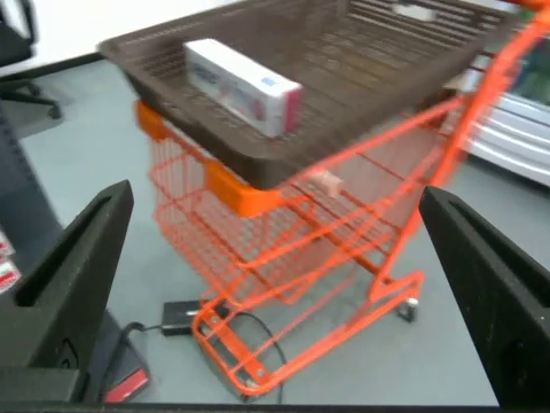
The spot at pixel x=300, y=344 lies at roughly 110.0 cm from the camera.
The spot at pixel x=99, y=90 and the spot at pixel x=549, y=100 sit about 214.6 cm from each other.
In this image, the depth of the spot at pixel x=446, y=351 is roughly 114.8 cm.
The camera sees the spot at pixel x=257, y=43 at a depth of 61.4 cm.
